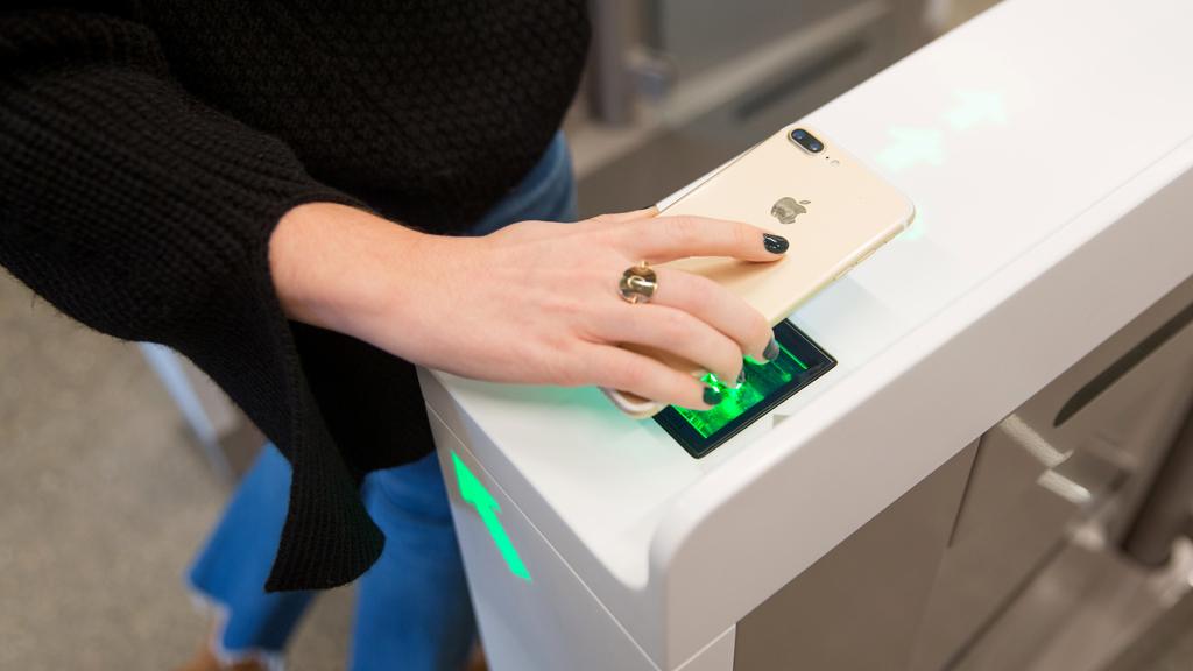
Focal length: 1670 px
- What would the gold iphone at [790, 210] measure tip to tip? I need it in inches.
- Approx. 5.7 inches
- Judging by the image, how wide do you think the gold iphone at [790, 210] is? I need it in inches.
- Approx. 2.6 inches
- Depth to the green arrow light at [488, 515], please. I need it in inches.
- Approx. 30.7 inches
